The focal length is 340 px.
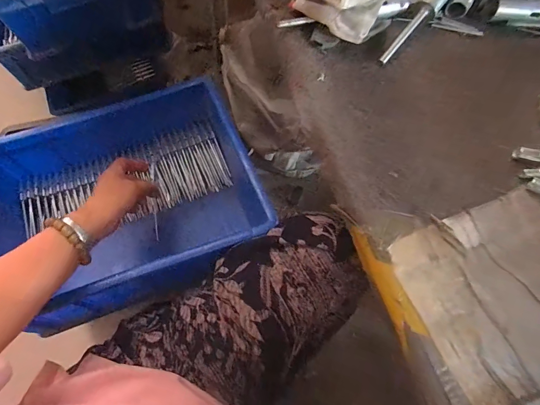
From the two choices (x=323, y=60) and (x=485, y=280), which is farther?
(x=323, y=60)

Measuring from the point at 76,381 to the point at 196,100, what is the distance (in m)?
0.452

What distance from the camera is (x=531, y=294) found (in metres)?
0.310

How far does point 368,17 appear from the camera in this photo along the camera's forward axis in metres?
0.336

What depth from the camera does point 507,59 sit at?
1.286ft

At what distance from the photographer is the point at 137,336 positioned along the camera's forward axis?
425 mm

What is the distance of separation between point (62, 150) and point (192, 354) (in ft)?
1.342

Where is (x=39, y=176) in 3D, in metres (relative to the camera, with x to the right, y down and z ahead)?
(-0.399, -0.046, 0.535)

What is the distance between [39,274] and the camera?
0.347 metres

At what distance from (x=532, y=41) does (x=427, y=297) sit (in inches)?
12.84

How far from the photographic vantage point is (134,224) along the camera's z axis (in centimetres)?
58.6

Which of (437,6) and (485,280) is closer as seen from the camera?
(485,280)

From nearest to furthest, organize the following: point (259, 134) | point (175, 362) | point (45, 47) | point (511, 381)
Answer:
point (511, 381) < point (175, 362) < point (45, 47) < point (259, 134)

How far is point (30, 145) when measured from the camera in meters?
0.506

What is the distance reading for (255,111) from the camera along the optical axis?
820 mm

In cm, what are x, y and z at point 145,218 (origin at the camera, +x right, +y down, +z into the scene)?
(-23.0, 2.8, 59.2)

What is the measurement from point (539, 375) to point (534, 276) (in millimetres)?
77

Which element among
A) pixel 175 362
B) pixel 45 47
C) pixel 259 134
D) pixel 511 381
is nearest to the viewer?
pixel 511 381

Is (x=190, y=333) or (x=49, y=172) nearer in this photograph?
(x=190, y=333)

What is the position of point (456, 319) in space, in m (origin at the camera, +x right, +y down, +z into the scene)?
(0.147, 0.093, 0.293)

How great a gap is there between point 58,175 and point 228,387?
44.7 centimetres

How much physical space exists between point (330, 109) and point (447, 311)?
7.93 inches

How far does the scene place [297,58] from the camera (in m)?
0.352
